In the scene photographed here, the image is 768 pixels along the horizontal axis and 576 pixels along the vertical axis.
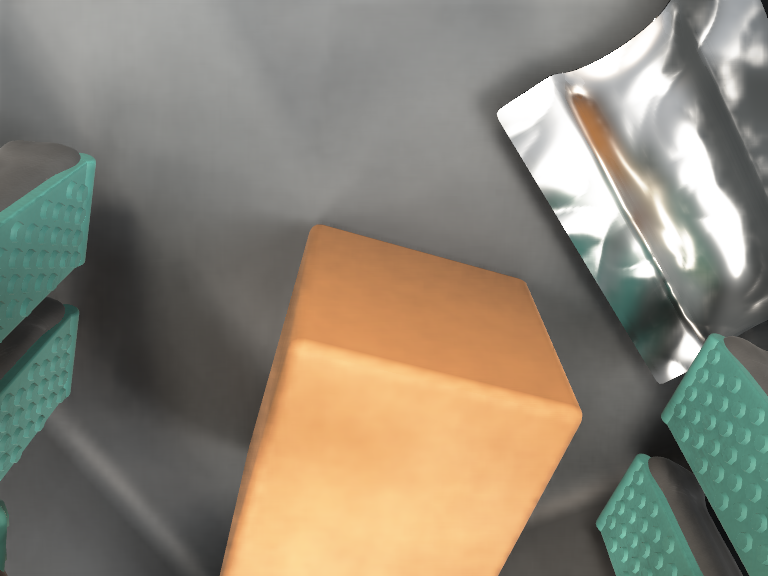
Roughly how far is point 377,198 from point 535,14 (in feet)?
0.139

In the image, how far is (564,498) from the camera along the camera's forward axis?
17.0 centimetres

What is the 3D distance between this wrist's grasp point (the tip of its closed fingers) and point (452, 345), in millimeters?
29

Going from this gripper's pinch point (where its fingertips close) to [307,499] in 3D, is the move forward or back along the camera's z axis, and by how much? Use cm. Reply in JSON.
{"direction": "back", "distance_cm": 2.5}

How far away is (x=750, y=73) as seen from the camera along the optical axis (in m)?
0.121

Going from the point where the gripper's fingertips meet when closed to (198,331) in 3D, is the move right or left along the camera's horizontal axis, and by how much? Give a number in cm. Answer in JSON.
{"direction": "left", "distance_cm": 3.8}

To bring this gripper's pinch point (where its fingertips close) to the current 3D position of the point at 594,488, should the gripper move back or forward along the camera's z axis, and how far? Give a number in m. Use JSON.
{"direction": "forward", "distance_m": 0.033}

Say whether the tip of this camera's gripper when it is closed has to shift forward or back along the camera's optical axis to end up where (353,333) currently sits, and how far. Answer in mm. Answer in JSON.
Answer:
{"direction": "back", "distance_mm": 31}

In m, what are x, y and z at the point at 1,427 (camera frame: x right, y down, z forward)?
(-0.059, 0.022, 0.110)

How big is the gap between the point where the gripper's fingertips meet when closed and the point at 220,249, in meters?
0.038

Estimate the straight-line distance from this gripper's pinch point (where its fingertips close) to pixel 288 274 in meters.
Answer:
0.026

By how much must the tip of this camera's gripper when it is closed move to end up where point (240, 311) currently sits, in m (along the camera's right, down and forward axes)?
(-0.028, -0.009, 0.011)

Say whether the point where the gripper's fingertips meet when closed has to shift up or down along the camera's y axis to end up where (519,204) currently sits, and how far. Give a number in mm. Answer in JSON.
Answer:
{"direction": "up", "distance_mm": 30}

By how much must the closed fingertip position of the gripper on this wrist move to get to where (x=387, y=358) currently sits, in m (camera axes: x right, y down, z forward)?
(0.002, -0.004, -0.035)

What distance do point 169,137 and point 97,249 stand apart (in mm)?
28

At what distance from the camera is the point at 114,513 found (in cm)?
16.3

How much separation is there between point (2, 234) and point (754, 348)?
121 millimetres

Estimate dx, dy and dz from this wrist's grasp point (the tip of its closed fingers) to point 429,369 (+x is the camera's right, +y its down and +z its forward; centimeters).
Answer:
(0.8, -0.3, -3.4)

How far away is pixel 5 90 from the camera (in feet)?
0.409

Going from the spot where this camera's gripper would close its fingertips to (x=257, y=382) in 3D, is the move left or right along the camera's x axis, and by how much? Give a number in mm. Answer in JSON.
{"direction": "left", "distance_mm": 26}
